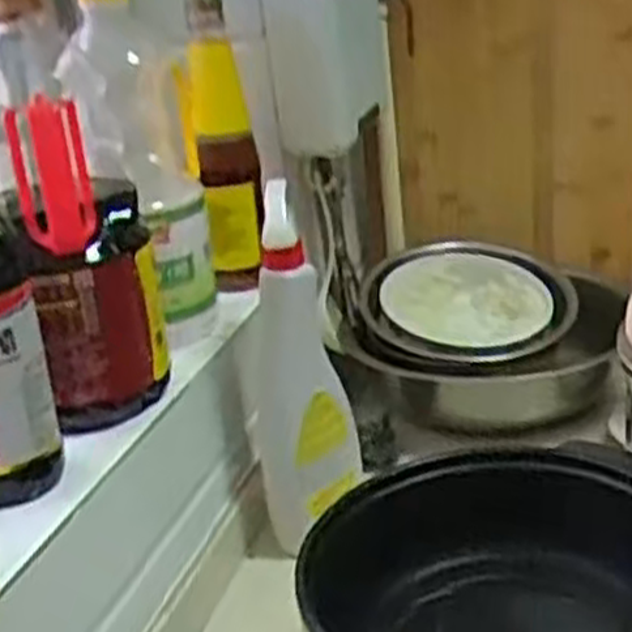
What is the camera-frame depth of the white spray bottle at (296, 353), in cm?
86.7
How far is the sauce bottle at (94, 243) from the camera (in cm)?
72.2
